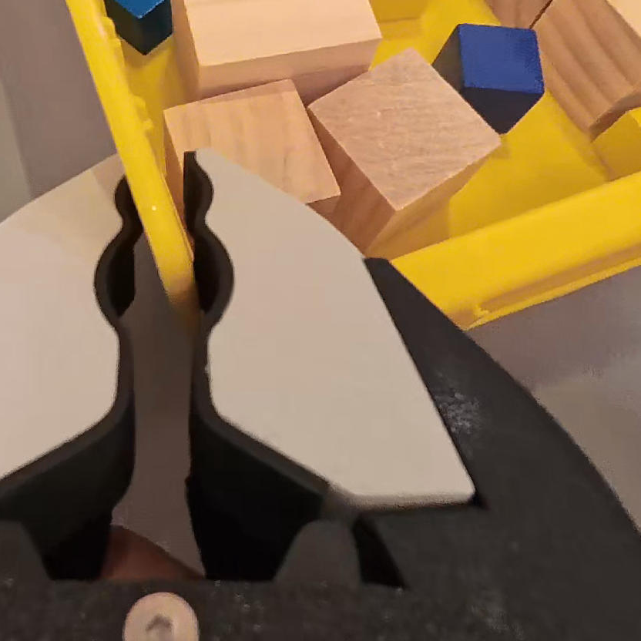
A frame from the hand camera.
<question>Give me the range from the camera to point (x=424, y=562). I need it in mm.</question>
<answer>approx. 66 millimeters</answer>
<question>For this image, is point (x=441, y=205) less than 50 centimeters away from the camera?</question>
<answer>yes</answer>
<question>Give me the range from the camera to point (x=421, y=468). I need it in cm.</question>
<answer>approx. 7 centimeters</answer>
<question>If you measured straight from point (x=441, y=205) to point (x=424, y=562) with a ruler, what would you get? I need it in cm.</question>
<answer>approx. 15 centimeters</answer>
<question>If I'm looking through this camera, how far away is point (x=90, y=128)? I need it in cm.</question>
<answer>approx. 20 centimeters</answer>
